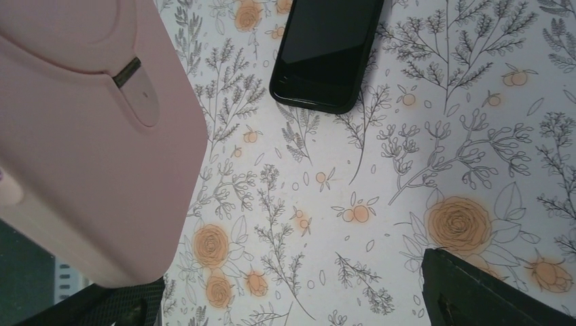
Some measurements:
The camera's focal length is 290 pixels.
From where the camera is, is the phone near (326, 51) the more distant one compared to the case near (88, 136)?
Yes.

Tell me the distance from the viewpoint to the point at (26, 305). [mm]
345 mm.

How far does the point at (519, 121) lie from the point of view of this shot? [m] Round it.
0.19 m.

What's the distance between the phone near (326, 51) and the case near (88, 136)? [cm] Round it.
21 cm.

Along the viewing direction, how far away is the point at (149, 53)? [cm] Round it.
9 cm.

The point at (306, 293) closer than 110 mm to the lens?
No.

